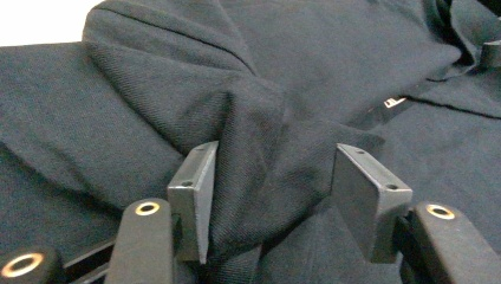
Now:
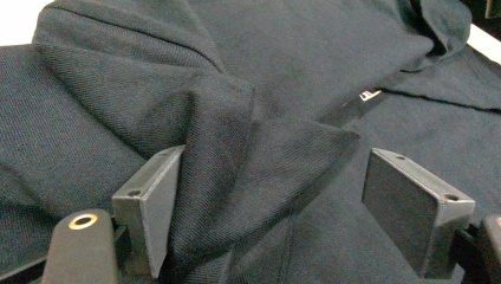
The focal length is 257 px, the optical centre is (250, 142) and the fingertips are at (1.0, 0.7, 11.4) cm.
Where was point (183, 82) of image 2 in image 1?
[220, 82]
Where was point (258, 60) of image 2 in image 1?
[287, 64]
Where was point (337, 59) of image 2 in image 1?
[363, 66]
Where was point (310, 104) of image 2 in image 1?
[336, 108]
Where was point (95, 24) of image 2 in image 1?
[138, 25]
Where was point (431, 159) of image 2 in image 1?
[456, 169]
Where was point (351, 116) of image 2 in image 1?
[376, 122]
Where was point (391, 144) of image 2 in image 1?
[416, 152]
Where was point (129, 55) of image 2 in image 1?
[169, 54]
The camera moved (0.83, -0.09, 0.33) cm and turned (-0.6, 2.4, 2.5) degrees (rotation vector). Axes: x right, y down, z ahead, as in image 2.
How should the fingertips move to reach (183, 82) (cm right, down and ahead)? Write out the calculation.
Match in image 1: (220, 82)
Lens distortion: small
Without the rotation = (220, 82) rotated by (0.6, -2.4, -2.5) degrees = (206, 80)
Shift in x = 206 − 183 = 23 px
Pixels from centre = 206 − 250 = -44 px
Depth = (focal length × move right − pixels from centre × move ahead) / shift = (257 × 0.83 − (-44) × 0.33) / 23 = (213.31 − (-14.52)) / 23 = 227.83 / 23 = 9.9 cm
Right of the camera = (x − centre x) × depth / focal length = (183 − 250) × 9.9 / 257 = -2.6 cm
Down from the camera = (y − centre y) × depth / focal length = (82 − 142) × 9.9 / 257 = -2.3 cm
Offset = (right, down, depth) − fingertips = (-2.6, -2.3, 9.9) − (1.0, 0.7, 11.4) = (-3.6, -3.0, -1.5) cm
Between the fingers? no
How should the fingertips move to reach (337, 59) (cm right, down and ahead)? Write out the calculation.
Match in image 1: (363, 66)
Lens distortion: small
Without the rotation = (363, 66) rotated by (0.6, -2.4, -2.5) degrees = (347, 60)
Shift in x = 347 − 337 = 10 px
Pixels from centre = 347 − 250 = 97 px
Depth = (focal length × move right − pixels from centre × move ahead) / shift = (257 × 0.83 − 97 × 0.33) / 10 = (213.31 − 32.01) / 10 = 181.3 / 10 = 18.1 cm
Right of the camera = (x − centre x) × depth / focal length = (337 − 250) × 18.1 / 257 = 6.1 cm
Down from the camera = (y − centre y) × depth / focal length = (59 − 142) × 18.1 / 257 = -5.8 cm
Offset = (right, down, depth) − fingertips = (6.1, -5.8, 18.1) − (1.0, 0.7, 11.4) = (5.1, -6.5, 6.7) cm
Between the fingers? no
